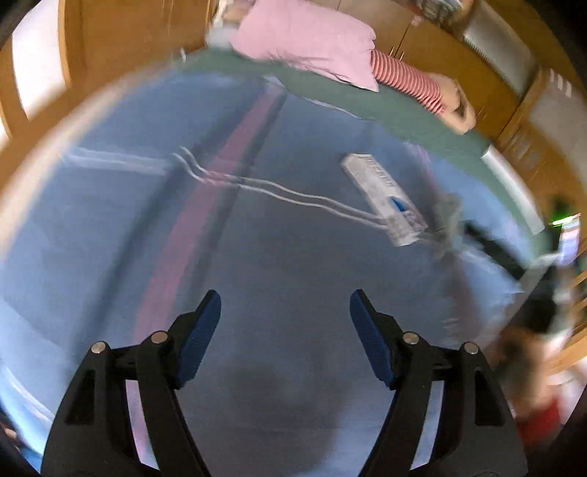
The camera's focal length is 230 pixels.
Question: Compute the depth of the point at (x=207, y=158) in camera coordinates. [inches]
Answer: Looks like 9.8 inches.

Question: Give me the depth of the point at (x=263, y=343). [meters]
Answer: Its depth is about 0.161 meters.

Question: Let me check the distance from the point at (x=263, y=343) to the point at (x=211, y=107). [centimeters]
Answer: ~34.9 centimeters

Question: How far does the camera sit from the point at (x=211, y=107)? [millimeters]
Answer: It's roughly 313 millimeters from the lens.

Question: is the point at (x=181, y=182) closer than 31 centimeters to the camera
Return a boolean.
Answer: True

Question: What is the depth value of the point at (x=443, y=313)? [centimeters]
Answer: It's roughly 21.0 centimeters from the lens.

